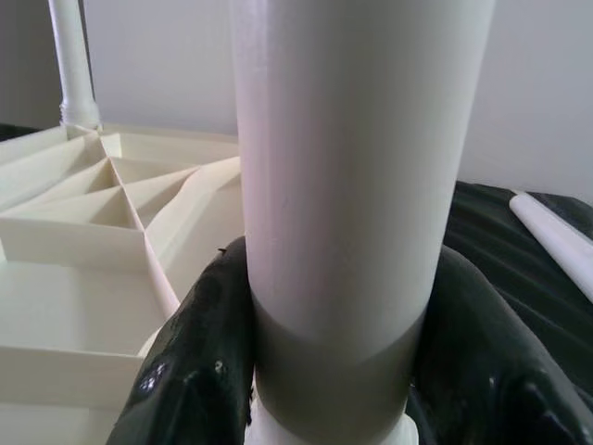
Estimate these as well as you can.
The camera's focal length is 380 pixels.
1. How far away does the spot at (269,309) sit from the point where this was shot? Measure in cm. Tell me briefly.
Around 6.5 cm.
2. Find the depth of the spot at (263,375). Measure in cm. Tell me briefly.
Maybe 7.4 cm.
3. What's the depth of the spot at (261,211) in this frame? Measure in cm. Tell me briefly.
Looks like 6.0 cm.
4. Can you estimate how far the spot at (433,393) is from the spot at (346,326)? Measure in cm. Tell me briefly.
Roughly 2.1 cm.
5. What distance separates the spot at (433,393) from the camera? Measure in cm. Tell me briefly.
Depth: 6.4 cm.
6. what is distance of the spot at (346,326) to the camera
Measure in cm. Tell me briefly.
Estimated at 6.0 cm.
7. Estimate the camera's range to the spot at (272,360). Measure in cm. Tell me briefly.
Its depth is about 6.9 cm.
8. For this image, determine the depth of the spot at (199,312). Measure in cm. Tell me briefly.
About 6.2 cm from the camera.
